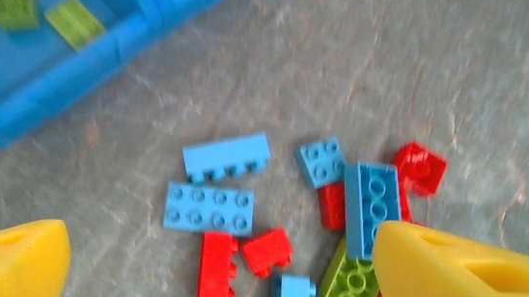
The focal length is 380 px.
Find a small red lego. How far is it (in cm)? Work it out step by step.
Pixel: (270, 250)
Endpoints: (247, 264), (290, 242)
Size in the image = √((290 - 247)² + (264 - 242)²) = 48 px
Real size ≈ 3.2 cm
Distance = focal length × real size / size in the image = 380 × 3.2 / 48 = 25.3 cm
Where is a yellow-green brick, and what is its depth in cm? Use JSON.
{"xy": [348, 293], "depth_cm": 25.9}
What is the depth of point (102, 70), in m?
0.294
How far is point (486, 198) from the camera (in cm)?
31.4
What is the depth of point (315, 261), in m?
0.286
